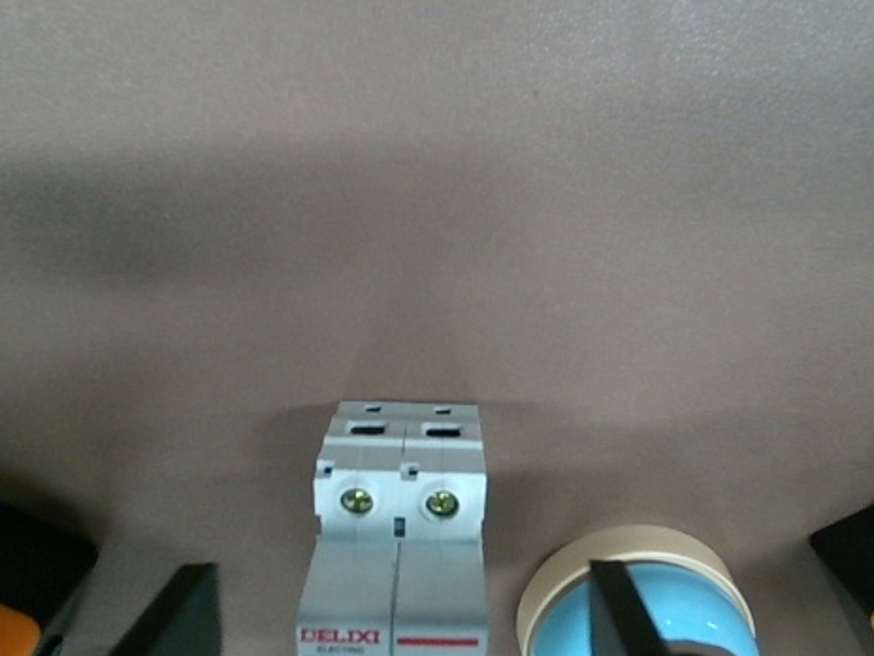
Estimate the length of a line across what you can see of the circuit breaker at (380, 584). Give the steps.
Actual size ≈ 3.4 cm
Edge pixels: (306, 584), (483, 584)
Apparent size = 483 - 306 = 177 px
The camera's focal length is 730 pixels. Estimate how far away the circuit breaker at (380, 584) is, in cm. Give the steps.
Depth = focal length × actual size / apparent size = 730 × 3.4 / 177 = 14.0 cm
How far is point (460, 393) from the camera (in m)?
0.189
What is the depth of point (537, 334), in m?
0.184
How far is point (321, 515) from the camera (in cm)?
15.1
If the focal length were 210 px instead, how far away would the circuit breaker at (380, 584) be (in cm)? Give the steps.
Depth = focal length × actual size / apparent size = 210 × 3.4 / 177 = 4.0 cm
